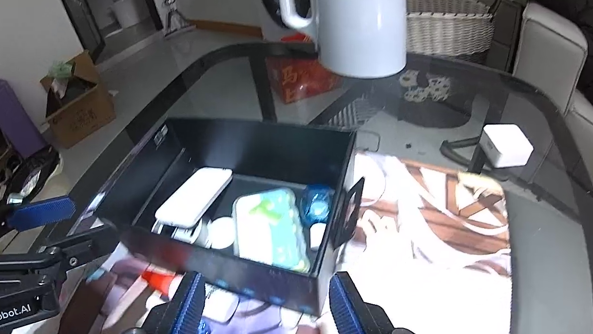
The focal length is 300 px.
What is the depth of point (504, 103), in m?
0.313
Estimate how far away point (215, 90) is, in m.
0.449
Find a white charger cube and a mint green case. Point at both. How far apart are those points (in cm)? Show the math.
White charger cube: at (508, 146), depth ~ 23.5 cm
Mint green case: at (270, 228), depth ~ 22.8 cm
Offset across the image ~ 26.5 cm
Depth offset = 23.5 - 22.8 = 0.7 cm
Distance = sqrt(offset across the image**2 + depth offset**2) = sqrt(26.5**2 + 0.7**2) = 26.5 cm
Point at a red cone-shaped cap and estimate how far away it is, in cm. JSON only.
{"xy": [160, 280], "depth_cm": 21.9}
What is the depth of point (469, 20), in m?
0.576
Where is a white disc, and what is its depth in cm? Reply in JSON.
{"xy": [223, 234], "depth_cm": 25.0}
